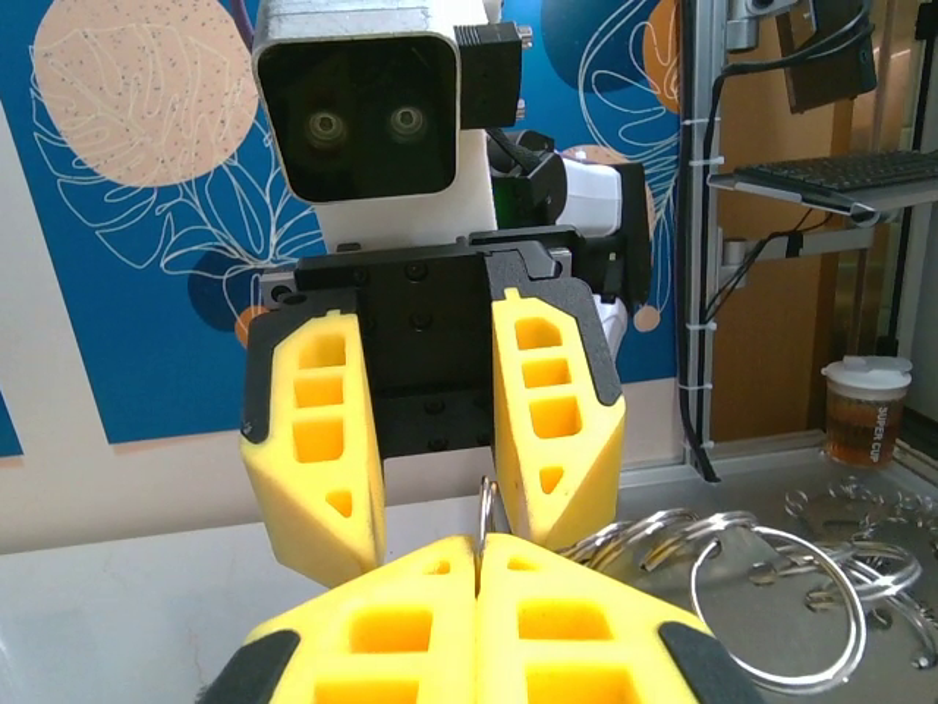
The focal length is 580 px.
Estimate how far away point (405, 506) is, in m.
0.778
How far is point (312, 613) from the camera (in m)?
0.069
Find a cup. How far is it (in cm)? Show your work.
Pixel: (868, 387)
Edges: (866, 357), (866, 467)
Apparent size = 467 - 357 = 110 px
Real size ≈ 14.6 cm
Depth = focal length * real size / apparent size = 580 * 14.6 / 110 = 77.0 cm
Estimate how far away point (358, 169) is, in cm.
14.3
